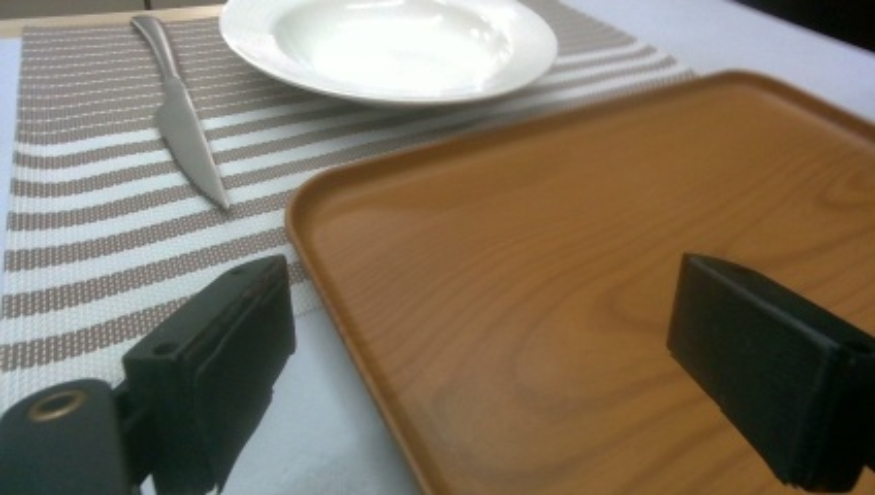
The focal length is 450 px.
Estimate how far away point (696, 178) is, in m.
0.254
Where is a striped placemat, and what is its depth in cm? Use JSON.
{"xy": [120, 242], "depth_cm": 18.3}
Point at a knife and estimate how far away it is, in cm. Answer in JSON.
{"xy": [178, 120], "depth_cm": 24.0}
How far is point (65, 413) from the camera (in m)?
0.056
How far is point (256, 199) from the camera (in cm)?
21.0
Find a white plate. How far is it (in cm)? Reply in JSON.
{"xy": [399, 52], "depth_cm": 31.8}
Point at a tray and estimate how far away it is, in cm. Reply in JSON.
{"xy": [490, 244], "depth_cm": 20.1}
